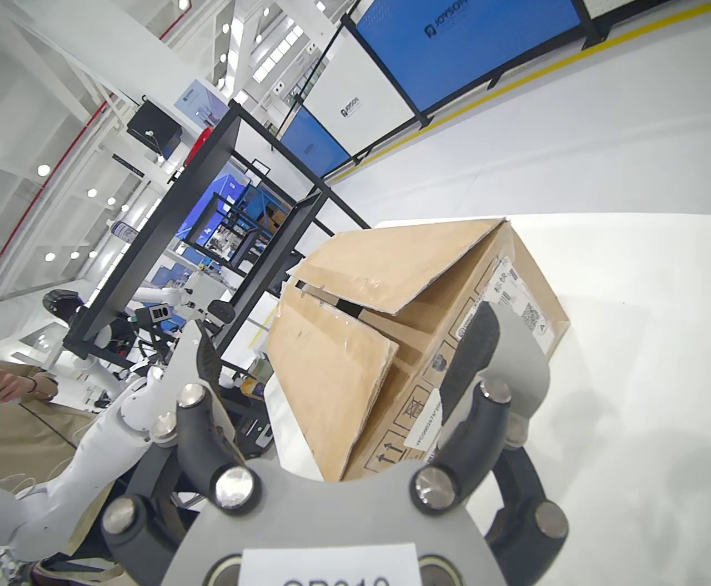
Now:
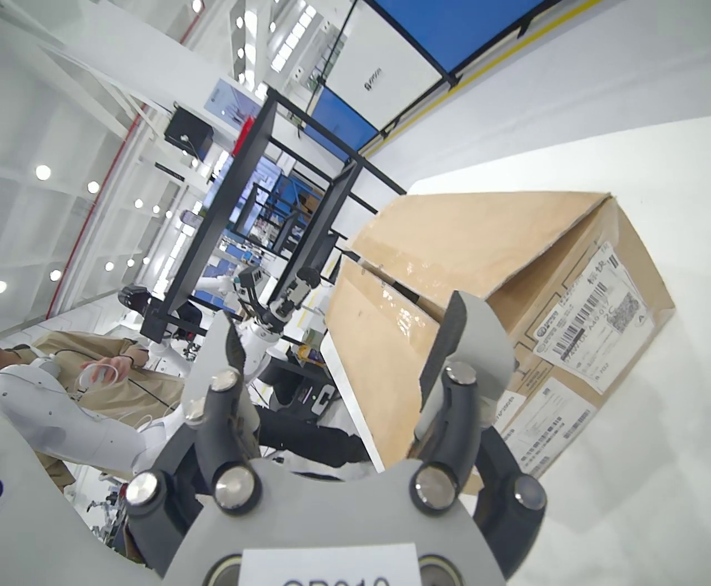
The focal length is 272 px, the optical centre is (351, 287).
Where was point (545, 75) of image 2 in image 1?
[510, 128]
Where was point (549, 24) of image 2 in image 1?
[517, 80]
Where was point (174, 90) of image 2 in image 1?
[143, 84]
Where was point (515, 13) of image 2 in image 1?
[489, 66]
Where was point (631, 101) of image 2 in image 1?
[587, 163]
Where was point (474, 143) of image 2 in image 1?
[441, 182]
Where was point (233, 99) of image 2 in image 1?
[206, 102]
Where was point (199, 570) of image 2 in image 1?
on the gripper
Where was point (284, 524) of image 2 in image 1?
on the gripper
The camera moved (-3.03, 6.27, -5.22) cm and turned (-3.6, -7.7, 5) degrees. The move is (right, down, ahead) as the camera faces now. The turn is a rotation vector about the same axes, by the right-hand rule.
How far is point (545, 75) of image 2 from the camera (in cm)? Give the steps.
In image 1: (510, 128)
Lens distortion: too large to triangulate
Estimated depth ≈ 150.3 cm
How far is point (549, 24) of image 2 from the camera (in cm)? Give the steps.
In image 1: (517, 80)
Lens distortion: too large to triangulate
Estimated depth ≈ 169.2 cm
